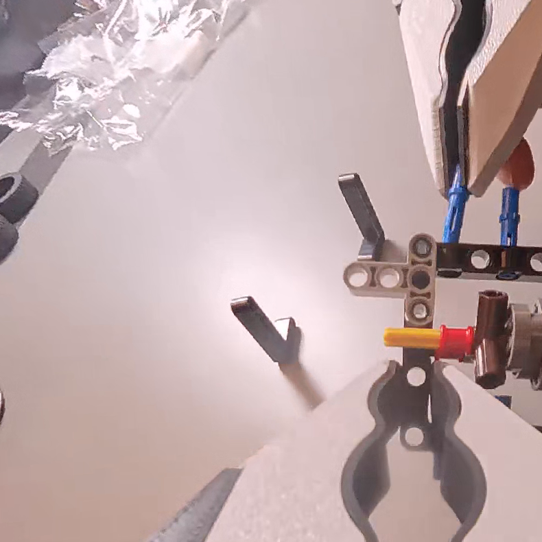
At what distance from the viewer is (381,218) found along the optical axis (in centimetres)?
29.7

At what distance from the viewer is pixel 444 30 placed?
0.558ft

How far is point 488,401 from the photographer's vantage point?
0.343 feet

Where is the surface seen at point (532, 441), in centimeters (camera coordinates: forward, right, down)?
(9.0, 4.7, 3.0)

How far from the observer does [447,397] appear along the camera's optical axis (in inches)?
4.35

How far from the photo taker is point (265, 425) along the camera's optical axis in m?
0.238

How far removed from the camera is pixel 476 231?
0.259 metres

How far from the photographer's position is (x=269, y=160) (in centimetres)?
38.5

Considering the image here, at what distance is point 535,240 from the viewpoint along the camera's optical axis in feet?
0.780

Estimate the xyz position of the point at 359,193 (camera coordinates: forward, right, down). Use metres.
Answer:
(0.263, 0.042, -0.033)

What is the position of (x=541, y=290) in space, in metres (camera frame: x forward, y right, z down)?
(0.222, 0.115, 0.006)

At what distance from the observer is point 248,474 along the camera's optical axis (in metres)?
0.093
